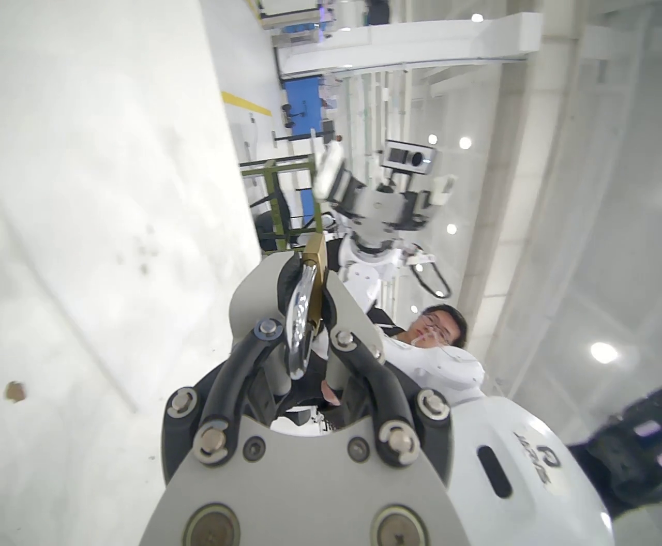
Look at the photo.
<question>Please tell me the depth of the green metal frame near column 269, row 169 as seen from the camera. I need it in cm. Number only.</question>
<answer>160.8</answer>
